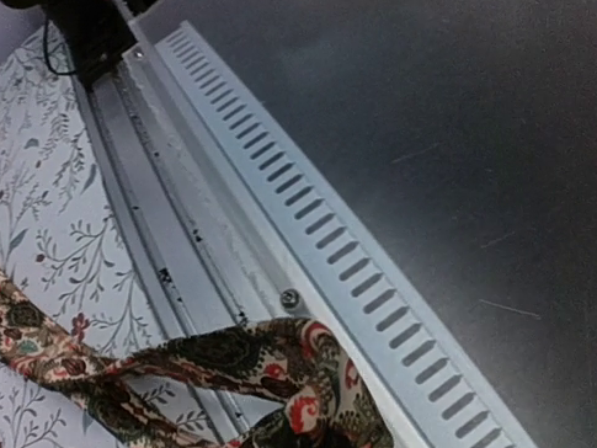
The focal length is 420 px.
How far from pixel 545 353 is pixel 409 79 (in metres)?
0.18

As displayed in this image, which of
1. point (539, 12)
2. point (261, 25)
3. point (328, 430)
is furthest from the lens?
point (261, 25)

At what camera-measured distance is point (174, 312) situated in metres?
0.24

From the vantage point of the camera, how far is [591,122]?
0.685 ft

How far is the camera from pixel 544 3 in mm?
256

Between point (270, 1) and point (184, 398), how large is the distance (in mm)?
316

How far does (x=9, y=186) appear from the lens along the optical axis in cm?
34.3

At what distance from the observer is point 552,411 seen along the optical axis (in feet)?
0.52

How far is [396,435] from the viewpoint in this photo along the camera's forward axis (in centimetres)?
17.6

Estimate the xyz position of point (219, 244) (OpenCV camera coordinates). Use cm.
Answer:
(-4.7, 1.2, 24.6)

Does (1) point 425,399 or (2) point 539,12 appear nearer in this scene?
(1) point 425,399

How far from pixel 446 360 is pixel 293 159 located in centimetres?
14.6

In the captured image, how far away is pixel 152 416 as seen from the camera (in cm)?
20.9

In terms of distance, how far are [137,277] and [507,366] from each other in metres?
0.22

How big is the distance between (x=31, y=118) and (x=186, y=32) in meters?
0.19

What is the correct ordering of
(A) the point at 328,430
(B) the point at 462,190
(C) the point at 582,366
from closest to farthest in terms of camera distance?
(A) the point at 328,430 < (C) the point at 582,366 < (B) the point at 462,190

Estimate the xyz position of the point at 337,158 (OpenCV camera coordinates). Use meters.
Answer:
(0.023, -0.039, 0.246)

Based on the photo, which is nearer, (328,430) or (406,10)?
(328,430)

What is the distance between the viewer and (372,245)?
8.59 inches

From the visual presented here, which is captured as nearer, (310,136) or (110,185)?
(310,136)

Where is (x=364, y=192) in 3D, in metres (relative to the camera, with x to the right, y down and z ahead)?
(0.037, -0.018, 0.232)

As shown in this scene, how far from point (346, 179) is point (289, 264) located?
0.06 m

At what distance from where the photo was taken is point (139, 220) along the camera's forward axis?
0.27 meters
